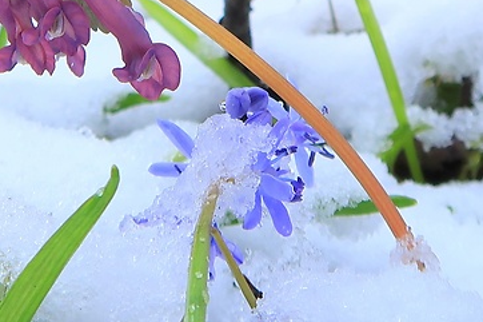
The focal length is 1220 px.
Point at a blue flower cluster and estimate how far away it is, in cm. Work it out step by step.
Location: (267, 161)
Opposite edges: (160, 120), (312, 179)
Size in pixels = √((312 - 160)² + (179 - 120)²) = 163 px
Physical size ≈ 2.6 cm
Distance = focal length × physical size / size in pixels = 1220 × 2.6 / 163 = 19.5 cm
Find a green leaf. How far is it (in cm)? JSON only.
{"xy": [382, 59], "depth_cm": 26.6}
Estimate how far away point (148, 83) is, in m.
0.182
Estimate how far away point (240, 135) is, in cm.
19.0
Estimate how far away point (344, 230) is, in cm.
24.8
